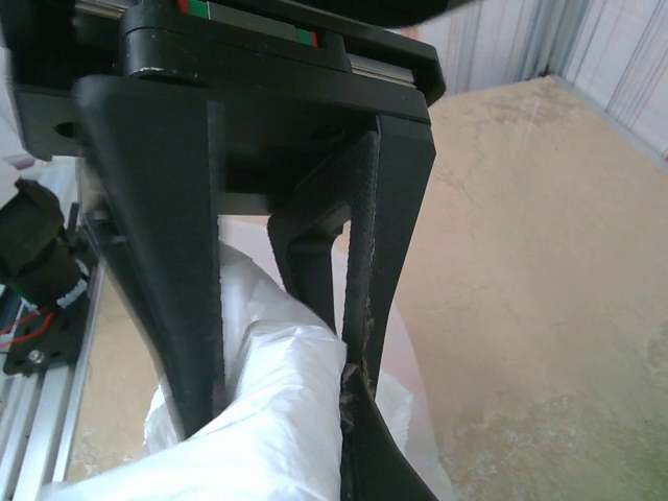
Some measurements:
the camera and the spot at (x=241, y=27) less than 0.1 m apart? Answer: yes
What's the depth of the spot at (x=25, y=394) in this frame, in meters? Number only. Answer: 0.396
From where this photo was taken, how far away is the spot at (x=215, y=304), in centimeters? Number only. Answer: 8.0
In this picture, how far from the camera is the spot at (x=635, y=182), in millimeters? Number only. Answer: 510
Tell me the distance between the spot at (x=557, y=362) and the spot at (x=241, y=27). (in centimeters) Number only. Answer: 39.1
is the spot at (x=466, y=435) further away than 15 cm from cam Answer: yes
